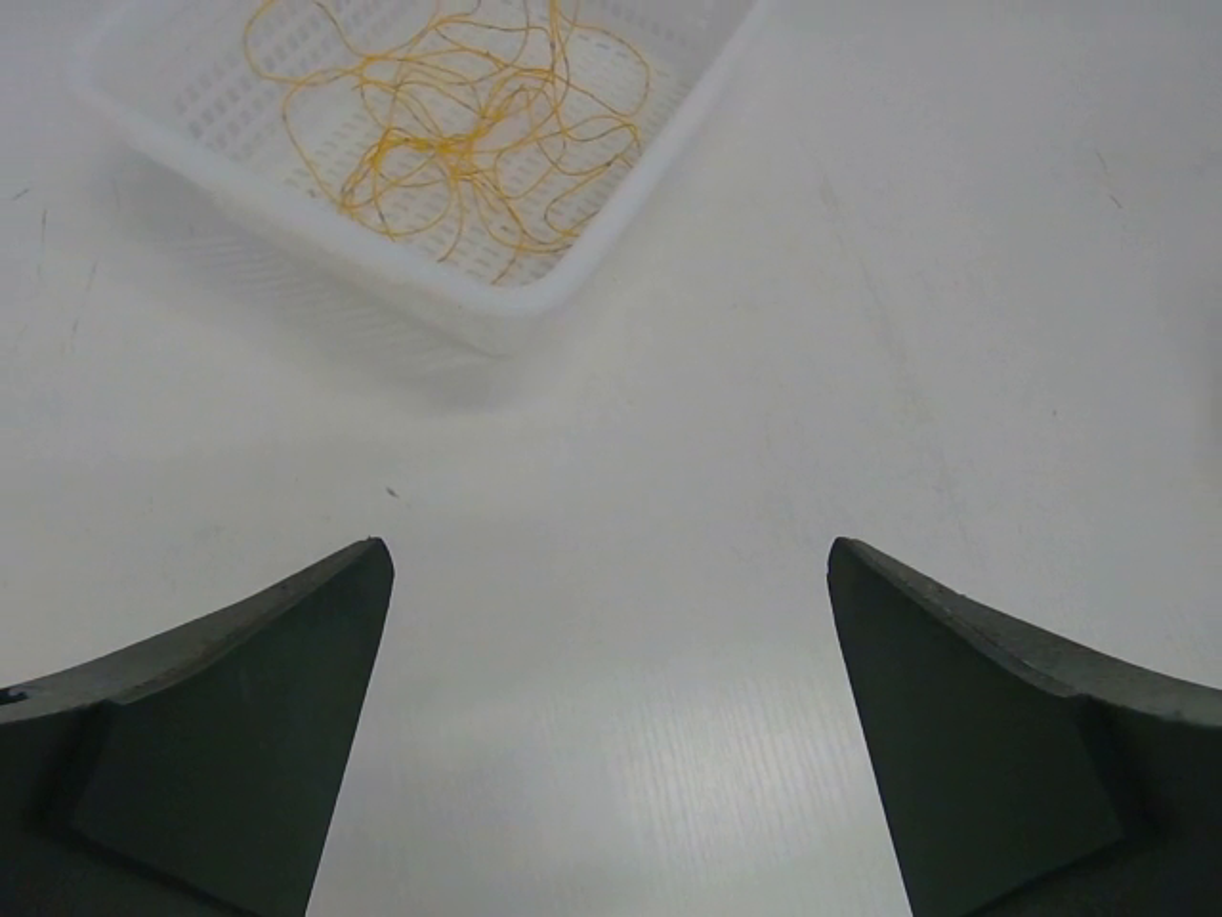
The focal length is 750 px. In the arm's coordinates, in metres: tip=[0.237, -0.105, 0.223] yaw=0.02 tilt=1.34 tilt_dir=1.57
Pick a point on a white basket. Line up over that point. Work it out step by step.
White basket: pixel (163, 67)
Going straight down, the gripper lands at: (569, 711)
Error right in the picture ≈ -0.210 m
Error up in the picture ≈ 0.283 m
Picture right, in the arm's axes = (cos(yaw), sin(yaw)) = (cos(0.02), sin(0.02)) = (1.000, 0.020)
Picture up, in the arm's axes = (-sin(yaw), cos(yaw)) = (-0.020, 1.000)
Move = error right × picture right + error up × picture up = -0.210 × (1.000, 0.020) + 0.283 × (-0.020, 1.000) = (-0.216, 0.279) m
Goal = tip + move = (0.237, -0.105) + (-0.216, 0.279) = (0.021, 0.174) m
Distance to move = √((-0.216)² + 0.279²) = 0.353 m
Lined up already (within 0.02 m)? 0.353 ≥ 0.02, so no
